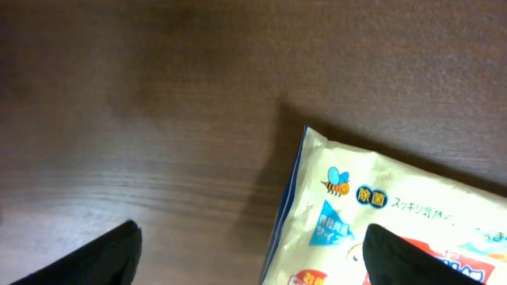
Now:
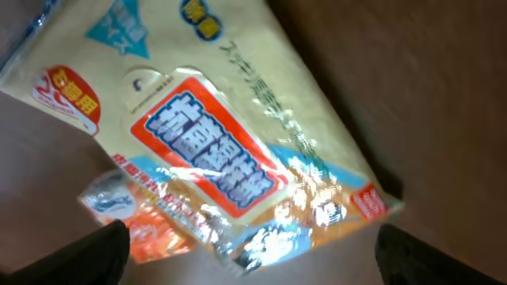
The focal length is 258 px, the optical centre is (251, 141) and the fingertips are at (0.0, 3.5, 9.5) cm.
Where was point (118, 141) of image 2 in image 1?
out of view
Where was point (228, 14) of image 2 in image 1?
[383, 183]
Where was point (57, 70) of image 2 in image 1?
[304, 274]
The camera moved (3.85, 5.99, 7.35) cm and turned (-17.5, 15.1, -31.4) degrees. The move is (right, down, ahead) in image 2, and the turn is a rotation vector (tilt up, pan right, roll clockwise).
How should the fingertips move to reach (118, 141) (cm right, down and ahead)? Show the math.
Match in image 1: out of view, so can't triangulate
Depth ≈ 12.8 cm
Right of the camera = (x − centre x) × depth ÷ focal length = (118 − 251) × 12.8 ÷ 258 = -6.6 cm
Down from the camera = (y − centre y) × depth ÷ focal length = (141 − 141) × 12.8 ÷ 258 = 0.0 cm
From the fingertips = (right, down, depth) − fingertips = (-6.6, 0.0, 12.8) − (0.0, 3.5, 9.5) = (-6.6, -3.5, 3.3) cm
Between the fingers? no
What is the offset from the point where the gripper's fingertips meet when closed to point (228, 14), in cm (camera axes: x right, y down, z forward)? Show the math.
Match in image 1: (383, 183)
Lens distortion: small
Corrected for the turn = (383, 183) rotated by (17.5, -15.1, 31.4) degrees = (290, 145)
Shift in y = 145 − 14 = 131 px
Pixels from centre = 145 − 141 = 4 px
Depth = (focal length × move down − pixels from centre × move ahead) ÷ shift = (258 × 5.99 − 4 × 7.35) ÷ 131 = (1545.42 − 29.4) ÷ 131 = 1516.02 ÷ 131 = 11.6 cm
Right of the camera = (x − centre x) × depth ÷ focal length = (228 − 251) × 11.6 ÷ 258 = -1.0 cm
Down from the camera = (y − centre y) × depth ÷ focal length = (14 − 141) × 11.6 ÷ 258 = -5.7 cm
From the fingertips = (right, down, depth) − fingertips = (-1.0, -5.7, 11.6) − (0.0, 3.5, 9.5) = (-1.0, -9.2, 2.1) cm
Between the fingers? no
